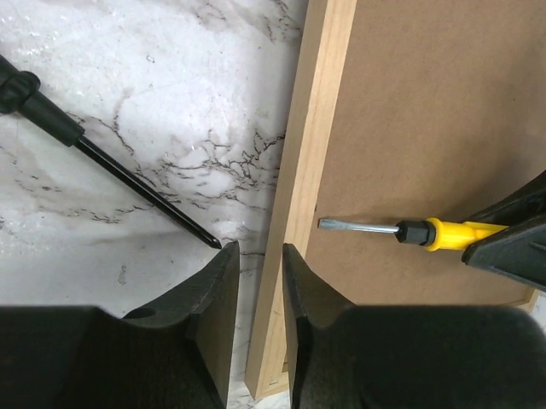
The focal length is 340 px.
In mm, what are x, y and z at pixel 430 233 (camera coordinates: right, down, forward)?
(88, 14, 189)

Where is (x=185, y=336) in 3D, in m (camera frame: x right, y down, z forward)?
(-0.017, 0.024, 0.062)

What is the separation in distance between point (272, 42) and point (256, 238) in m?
0.102

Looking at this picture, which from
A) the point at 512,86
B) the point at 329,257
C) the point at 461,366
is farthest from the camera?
the point at 512,86

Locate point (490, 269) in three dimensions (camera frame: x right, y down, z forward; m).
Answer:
(0.125, 0.036, 0.194)

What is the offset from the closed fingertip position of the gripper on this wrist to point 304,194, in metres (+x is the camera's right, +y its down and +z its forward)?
(0.021, -0.026, 0.013)

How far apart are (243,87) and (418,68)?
0.099 meters

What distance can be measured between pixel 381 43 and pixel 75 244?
0.568 feet

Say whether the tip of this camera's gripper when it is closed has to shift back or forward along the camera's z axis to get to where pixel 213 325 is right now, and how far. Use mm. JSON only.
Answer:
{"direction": "back", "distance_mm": 61}

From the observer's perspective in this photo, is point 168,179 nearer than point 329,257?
Yes

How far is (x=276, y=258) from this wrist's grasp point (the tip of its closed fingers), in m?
0.024

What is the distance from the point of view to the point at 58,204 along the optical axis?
136 millimetres

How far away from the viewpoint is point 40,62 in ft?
0.405

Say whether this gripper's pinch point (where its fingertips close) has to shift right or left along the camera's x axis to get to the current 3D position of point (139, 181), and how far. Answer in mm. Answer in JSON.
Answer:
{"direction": "left", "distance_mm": 52}

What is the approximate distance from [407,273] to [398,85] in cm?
12.8

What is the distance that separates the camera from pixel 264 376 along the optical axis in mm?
187

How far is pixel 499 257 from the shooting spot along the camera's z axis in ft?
0.624

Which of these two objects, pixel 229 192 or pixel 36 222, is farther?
pixel 229 192

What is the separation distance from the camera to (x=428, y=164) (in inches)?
8.29

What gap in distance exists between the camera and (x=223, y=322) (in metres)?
0.104

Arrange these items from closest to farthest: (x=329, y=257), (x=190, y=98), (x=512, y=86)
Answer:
(x=190, y=98)
(x=329, y=257)
(x=512, y=86)

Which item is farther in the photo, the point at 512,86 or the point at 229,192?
the point at 512,86

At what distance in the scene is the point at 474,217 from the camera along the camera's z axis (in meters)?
0.208

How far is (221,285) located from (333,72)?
10.6cm

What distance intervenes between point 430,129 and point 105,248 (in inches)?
7.48

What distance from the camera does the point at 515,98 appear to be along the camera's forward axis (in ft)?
0.773

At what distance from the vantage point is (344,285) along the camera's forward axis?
0.206 metres
